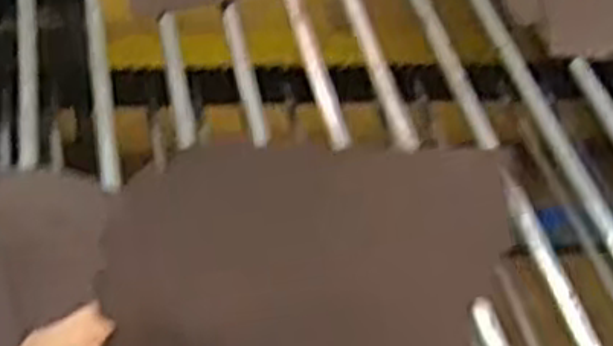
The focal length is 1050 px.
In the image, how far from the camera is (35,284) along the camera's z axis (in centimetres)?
62.7

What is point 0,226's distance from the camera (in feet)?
2.165

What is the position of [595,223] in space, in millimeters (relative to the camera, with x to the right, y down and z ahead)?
(201, 35, 752)

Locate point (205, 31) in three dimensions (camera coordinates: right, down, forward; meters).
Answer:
(-0.084, -0.117, 0.861)

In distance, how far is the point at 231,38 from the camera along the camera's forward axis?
0.860 metres

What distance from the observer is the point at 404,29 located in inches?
35.95

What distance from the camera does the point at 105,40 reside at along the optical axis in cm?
83.6

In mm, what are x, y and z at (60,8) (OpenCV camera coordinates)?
(-205, -137, 858)

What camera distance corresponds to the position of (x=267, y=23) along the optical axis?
2.885 feet

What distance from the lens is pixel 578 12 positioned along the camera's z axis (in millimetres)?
934

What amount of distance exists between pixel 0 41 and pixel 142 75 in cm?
11.7

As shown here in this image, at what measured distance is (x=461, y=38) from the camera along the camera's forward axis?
917 millimetres

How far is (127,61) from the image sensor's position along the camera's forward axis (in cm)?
82.1
